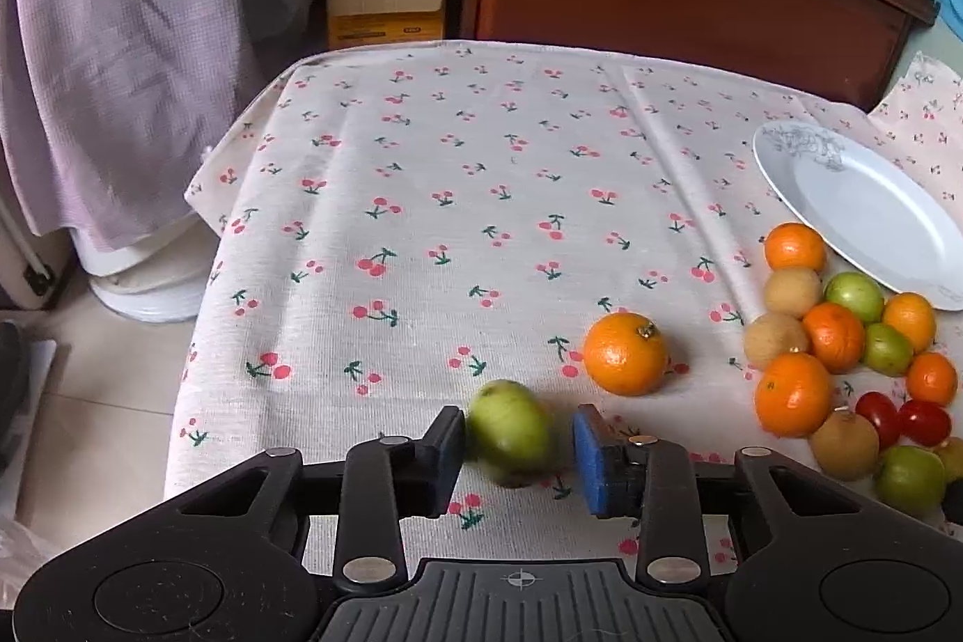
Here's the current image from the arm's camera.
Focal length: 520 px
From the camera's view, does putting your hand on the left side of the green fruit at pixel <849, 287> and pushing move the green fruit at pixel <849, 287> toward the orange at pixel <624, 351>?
no
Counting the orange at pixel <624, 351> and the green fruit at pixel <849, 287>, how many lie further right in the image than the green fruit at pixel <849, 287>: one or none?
none
